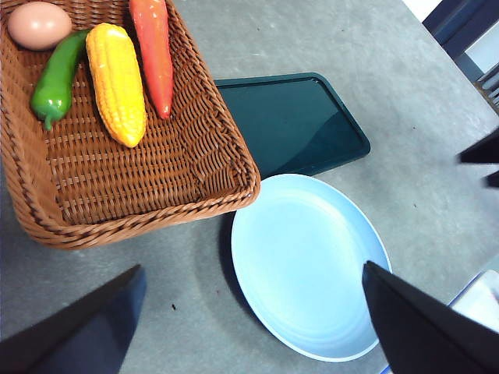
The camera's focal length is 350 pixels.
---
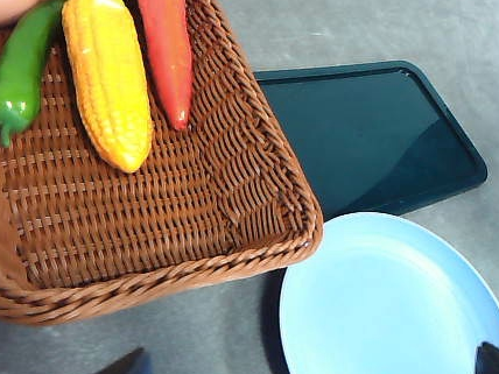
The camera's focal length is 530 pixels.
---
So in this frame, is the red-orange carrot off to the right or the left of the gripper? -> Left.
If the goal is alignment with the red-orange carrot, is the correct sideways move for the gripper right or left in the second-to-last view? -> Left.
